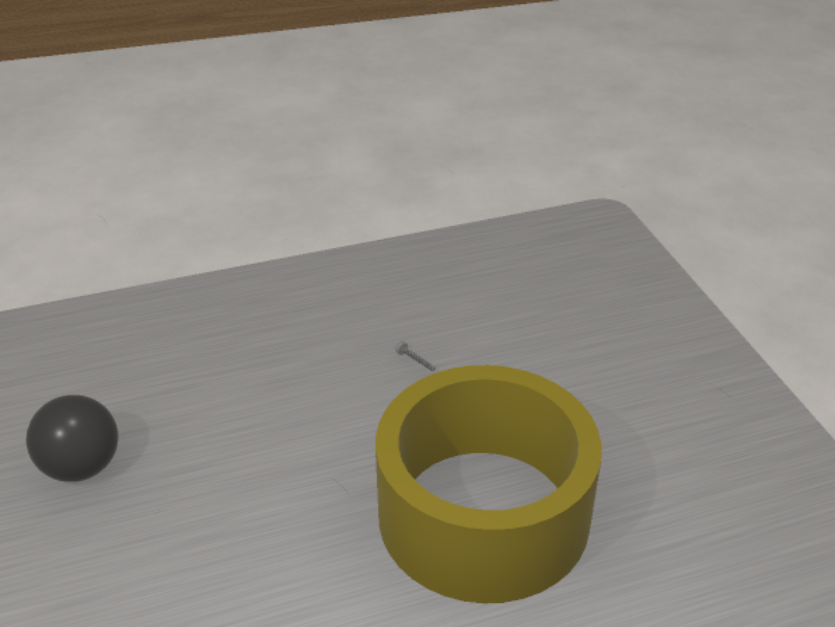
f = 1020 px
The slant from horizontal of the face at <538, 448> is 90°.
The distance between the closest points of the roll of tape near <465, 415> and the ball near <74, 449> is 0.123 meters.
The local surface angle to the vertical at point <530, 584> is 0°.
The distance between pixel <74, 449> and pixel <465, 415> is 0.175 meters.
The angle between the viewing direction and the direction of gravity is 51°.
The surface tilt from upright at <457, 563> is 0°.
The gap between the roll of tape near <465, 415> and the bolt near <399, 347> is 0.048 meters.
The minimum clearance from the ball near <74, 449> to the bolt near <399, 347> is 0.147 meters.
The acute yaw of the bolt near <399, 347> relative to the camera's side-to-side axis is 45°.
